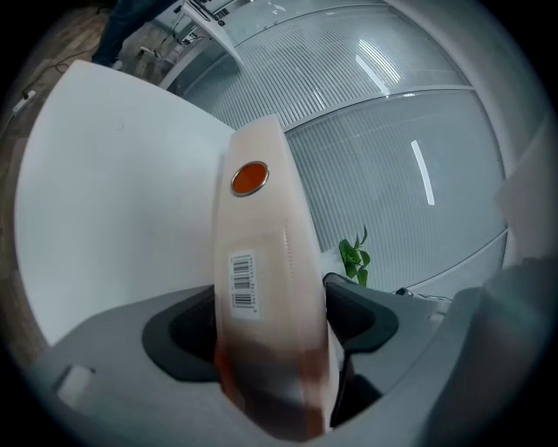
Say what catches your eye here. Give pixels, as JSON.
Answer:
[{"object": "board", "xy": [131, 192]}]

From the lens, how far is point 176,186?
99 millimetres

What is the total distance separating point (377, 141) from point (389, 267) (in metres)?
0.673

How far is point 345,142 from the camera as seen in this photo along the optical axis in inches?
21.79

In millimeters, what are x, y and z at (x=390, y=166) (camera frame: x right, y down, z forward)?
(549, -274, 502)

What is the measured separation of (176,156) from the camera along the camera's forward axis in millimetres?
104

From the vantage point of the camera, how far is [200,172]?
12.7 centimetres

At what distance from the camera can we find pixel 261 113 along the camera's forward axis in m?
0.648

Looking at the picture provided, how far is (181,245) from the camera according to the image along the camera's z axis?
0.091 metres

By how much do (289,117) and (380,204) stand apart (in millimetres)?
664

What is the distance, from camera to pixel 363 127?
0.504 meters

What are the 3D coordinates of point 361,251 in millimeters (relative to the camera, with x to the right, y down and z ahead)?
(308, 111, 434)

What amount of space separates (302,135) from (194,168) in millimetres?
667

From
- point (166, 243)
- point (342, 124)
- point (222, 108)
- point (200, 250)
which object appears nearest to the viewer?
point (166, 243)

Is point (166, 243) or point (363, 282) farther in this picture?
point (363, 282)

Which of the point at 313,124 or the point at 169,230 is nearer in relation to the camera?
the point at 169,230

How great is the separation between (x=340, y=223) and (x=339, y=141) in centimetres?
41.3

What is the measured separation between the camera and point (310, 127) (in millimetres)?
590
